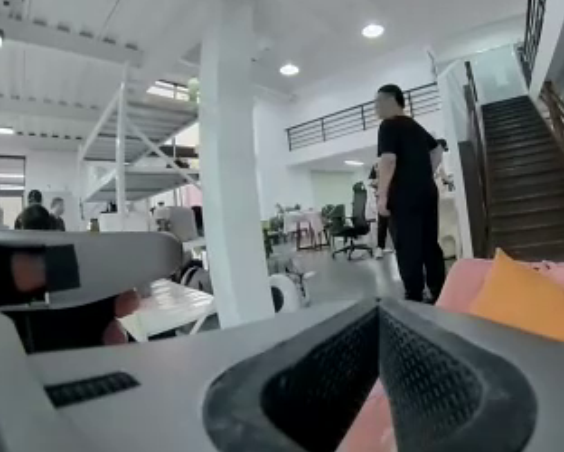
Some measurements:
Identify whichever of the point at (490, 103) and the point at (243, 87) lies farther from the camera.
point at (490, 103)
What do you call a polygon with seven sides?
A heptagon.
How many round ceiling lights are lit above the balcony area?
There are two round ceiling lights.
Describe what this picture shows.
Behind a dark gripper in the foreground is a bright, white-walled indoor space with a person standing in the middle, a white pillar, shelving on the left, an office chair and a staircase on the right.
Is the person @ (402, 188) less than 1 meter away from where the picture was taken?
No.
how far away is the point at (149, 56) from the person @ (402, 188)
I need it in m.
2.70
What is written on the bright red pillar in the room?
The pillar is white, not red, and no writing can be seen on it.
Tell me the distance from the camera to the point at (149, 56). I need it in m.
2.46
